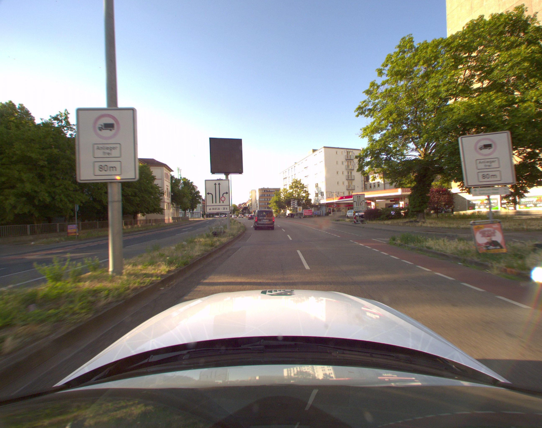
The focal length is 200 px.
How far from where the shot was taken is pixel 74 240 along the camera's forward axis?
16.3 m

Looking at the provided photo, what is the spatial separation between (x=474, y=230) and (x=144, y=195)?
33.3 m

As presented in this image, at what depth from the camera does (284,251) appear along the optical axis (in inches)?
313

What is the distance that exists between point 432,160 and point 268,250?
57.7 ft

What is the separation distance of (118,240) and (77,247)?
111 inches

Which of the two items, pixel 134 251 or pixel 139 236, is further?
pixel 139 236

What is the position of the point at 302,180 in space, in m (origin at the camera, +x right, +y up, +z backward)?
(9.19, 10.77, -67.34)

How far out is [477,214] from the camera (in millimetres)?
20535

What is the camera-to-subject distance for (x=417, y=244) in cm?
835

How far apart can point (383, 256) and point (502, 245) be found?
3986mm

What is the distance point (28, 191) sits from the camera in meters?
15.8

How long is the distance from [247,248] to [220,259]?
202cm

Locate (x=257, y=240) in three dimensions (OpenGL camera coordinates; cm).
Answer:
(-94, -154, -1122)

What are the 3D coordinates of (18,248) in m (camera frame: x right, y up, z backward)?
(-16.22, -2.23, -12.84)

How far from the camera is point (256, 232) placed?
52.1 feet

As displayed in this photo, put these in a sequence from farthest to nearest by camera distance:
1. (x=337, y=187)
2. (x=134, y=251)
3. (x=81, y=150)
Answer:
(x=337, y=187), (x=134, y=251), (x=81, y=150)

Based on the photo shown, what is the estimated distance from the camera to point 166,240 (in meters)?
12.9

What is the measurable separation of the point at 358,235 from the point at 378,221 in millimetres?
11022

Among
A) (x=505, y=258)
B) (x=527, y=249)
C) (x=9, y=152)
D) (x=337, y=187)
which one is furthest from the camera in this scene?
(x=337, y=187)

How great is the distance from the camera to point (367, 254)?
293 inches

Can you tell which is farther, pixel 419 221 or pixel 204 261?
pixel 419 221

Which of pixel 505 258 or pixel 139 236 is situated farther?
pixel 139 236

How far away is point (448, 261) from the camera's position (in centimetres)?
614
